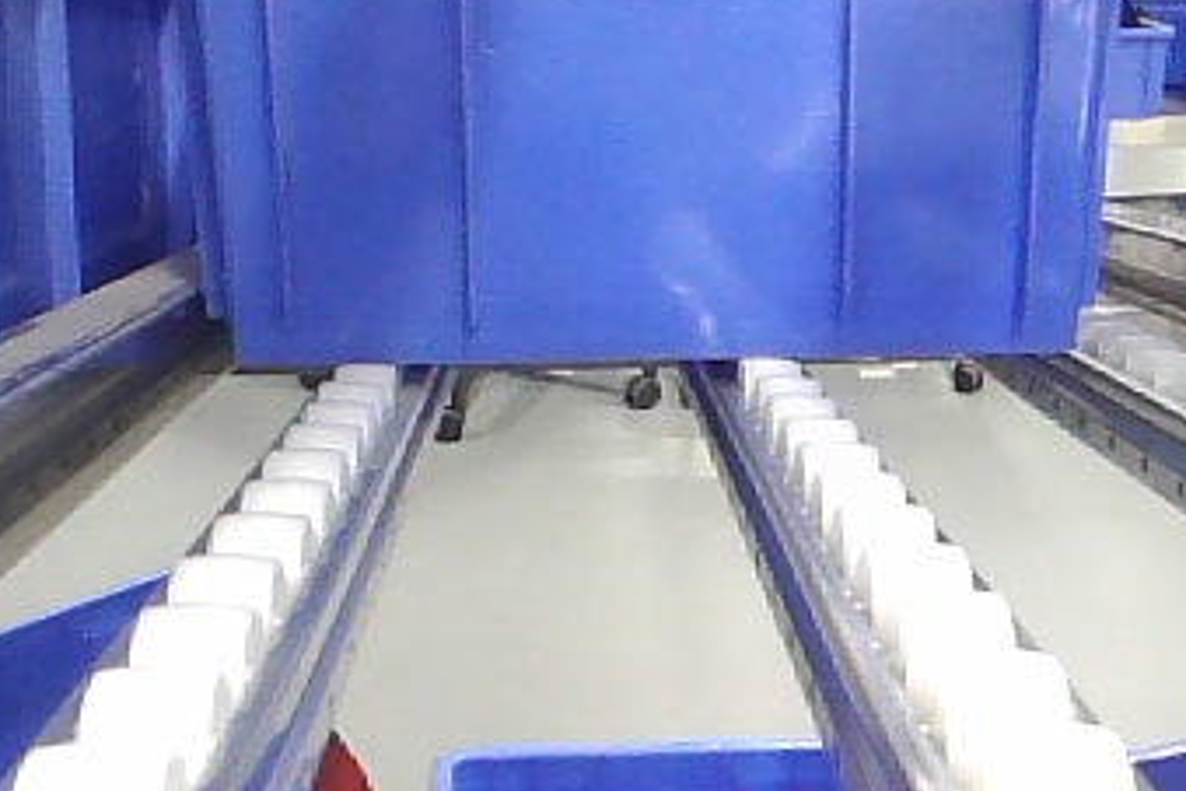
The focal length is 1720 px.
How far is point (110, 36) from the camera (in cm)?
71.8
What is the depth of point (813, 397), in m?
0.56
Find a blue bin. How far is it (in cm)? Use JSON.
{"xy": [739, 106], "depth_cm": 60.1}
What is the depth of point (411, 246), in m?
0.61
